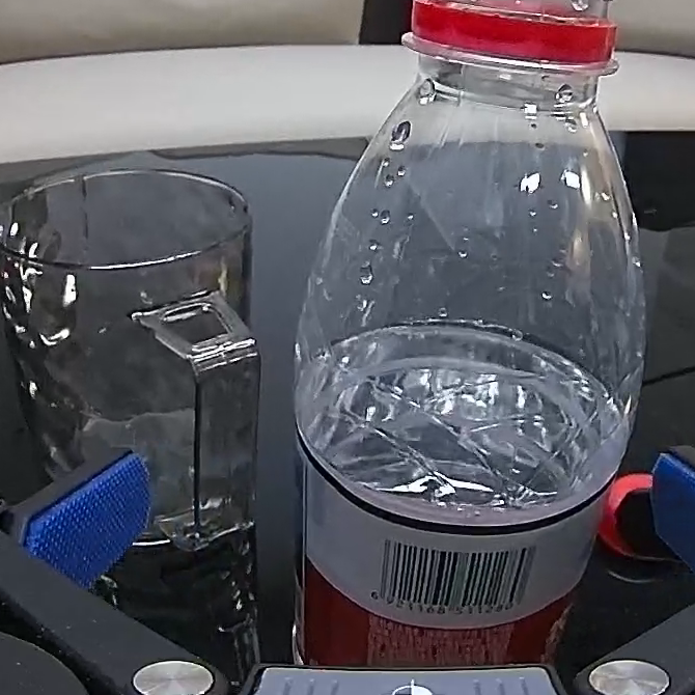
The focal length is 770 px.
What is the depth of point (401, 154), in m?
0.143
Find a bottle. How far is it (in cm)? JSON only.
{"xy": [472, 305], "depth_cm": 13.9}
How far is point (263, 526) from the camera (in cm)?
23.5
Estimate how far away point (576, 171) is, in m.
0.137
